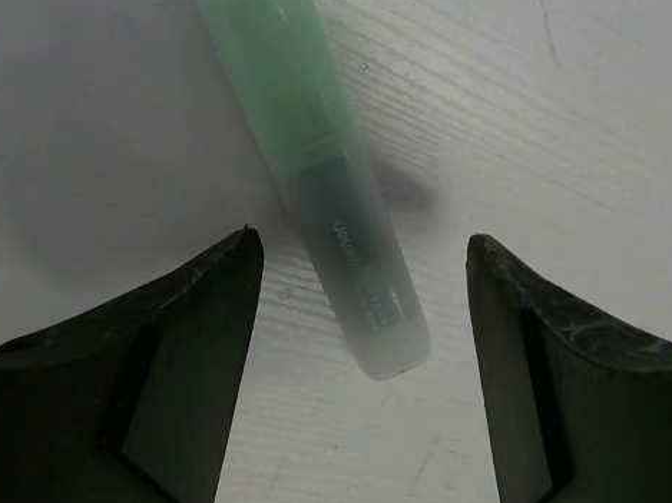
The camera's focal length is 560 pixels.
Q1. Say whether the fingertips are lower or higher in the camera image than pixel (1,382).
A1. Higher

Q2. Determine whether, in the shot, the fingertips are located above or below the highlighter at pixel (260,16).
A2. Below

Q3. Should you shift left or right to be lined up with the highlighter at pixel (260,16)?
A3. Left

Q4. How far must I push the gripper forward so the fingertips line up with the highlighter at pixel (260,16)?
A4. Roughly 22 millimeters

